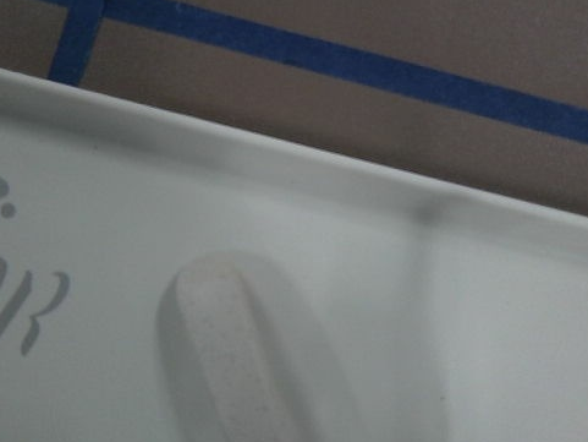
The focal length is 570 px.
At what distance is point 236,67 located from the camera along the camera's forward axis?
0.164 m

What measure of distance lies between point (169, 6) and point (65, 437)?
12.4cm

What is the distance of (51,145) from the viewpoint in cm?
15.8

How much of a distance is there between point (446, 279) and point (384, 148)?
0.041m

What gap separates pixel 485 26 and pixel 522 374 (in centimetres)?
10.0

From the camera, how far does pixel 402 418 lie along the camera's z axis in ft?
0.511

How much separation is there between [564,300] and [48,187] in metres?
0.147

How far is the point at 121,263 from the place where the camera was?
6.16 inches

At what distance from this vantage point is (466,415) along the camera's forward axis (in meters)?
0.156

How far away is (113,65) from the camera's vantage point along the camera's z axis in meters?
0.163

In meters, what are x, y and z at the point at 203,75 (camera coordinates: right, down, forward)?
(-0.026, -0.042, 0.164)

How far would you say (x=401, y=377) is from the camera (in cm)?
15.7

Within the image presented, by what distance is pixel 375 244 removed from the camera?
0.160 meters

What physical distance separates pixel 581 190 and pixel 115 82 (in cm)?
13.7

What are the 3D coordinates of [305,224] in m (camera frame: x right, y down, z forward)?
(0.003, 0.001, 0.159)

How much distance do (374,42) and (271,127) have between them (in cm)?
4.0

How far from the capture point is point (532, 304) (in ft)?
0.525

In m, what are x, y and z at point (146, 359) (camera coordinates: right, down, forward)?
(-0.040, 0.038, 0.154)
